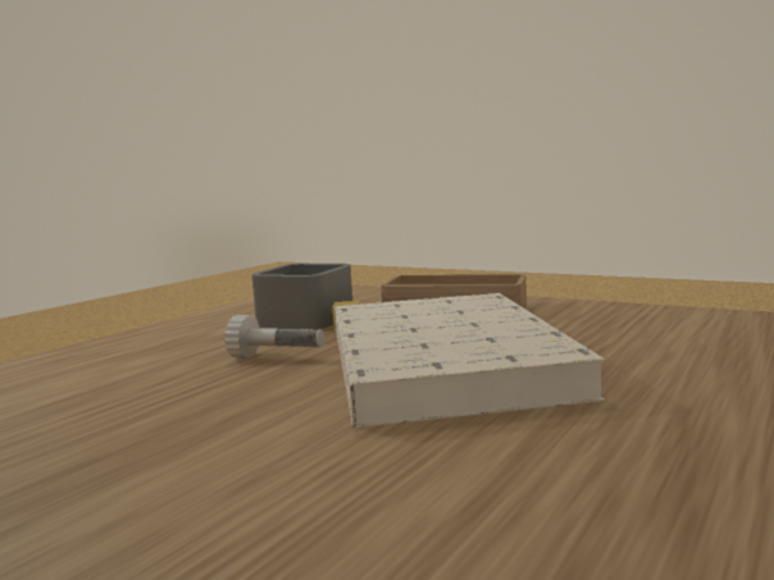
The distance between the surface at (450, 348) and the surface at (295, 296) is 0.25 m.
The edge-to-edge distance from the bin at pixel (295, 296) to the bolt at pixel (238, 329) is 0.08 m.
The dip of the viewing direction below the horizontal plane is 10 degrees.
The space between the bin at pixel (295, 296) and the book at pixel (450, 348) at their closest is 0.03 m.
